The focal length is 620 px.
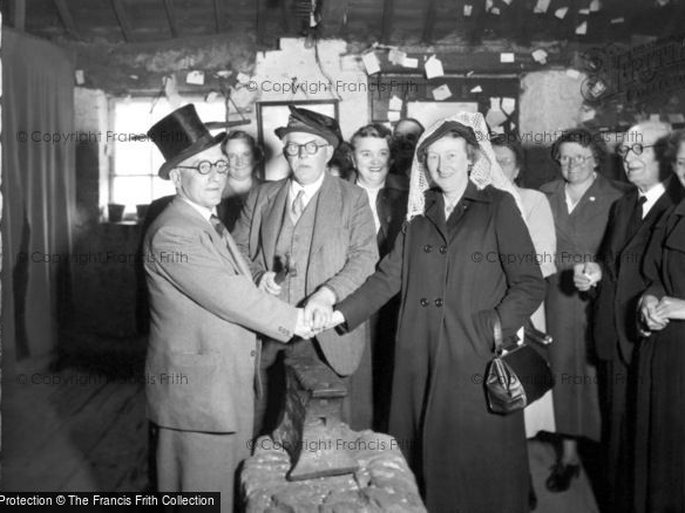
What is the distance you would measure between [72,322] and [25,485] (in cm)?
331

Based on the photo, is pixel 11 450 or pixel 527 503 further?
pixel 11 450

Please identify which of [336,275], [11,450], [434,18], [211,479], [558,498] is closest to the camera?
[211,479]

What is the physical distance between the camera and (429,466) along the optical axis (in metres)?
2.81

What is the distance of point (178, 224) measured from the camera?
2.58 m

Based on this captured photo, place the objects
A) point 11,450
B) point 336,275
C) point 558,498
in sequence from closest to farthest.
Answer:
1. point 336,275
2. point 558,498
3. point 11,450

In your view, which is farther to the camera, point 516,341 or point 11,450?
point 11,450

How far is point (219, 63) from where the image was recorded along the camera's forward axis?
667 cm

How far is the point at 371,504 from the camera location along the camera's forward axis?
185cm

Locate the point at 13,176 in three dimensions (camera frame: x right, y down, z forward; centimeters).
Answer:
(-318, -78, 589)

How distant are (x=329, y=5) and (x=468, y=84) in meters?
1.83

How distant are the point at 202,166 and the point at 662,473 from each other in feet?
8.12

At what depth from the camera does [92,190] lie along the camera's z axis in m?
6.91

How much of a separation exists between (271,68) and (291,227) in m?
3.93

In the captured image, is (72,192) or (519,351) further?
(72,192)

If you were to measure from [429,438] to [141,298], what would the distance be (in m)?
3.93

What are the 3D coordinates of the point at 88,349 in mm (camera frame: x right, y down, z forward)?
(-2785, 1022, 6706)

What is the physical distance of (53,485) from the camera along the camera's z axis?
3.86 m

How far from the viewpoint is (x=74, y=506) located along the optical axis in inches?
145

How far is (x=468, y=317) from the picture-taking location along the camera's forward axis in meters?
2.79

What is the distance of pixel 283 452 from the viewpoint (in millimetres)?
2217

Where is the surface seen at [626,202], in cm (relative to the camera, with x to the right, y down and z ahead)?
(160, -31, 350)

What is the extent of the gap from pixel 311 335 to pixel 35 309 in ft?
15.2
